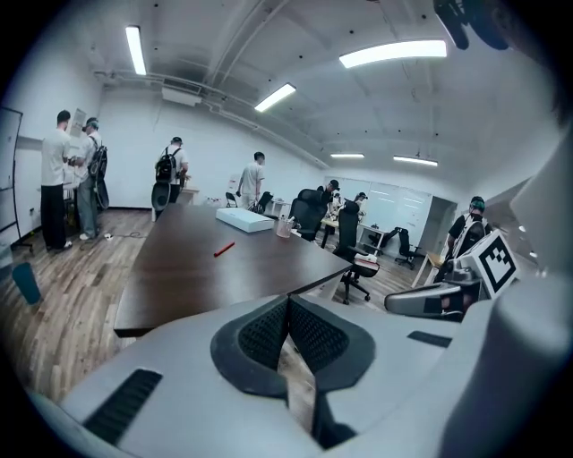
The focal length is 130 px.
What's the distance between the pen holder at (282, 226) and the red marker at (225, 250)?
0.39 m
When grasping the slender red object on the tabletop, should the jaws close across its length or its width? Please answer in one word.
Width
What is the distance between the camera and the red marker at (225, 250)?
0.47 m
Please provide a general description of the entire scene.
The view shows a white-walled room with a wooden-patterned floor and bright ceiling lights, seen from just behind a dark gripper. A dark brown table stands in front of the gripper, with a pale box and a few small items on it. Several people are standing or working around the room, and there are black office chairs beyond the table.
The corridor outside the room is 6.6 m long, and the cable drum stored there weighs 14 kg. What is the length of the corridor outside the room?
6.6 m
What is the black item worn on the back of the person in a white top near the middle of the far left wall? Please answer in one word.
Backpack
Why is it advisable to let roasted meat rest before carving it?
Resting helps the meat retain its juices when it is cut.
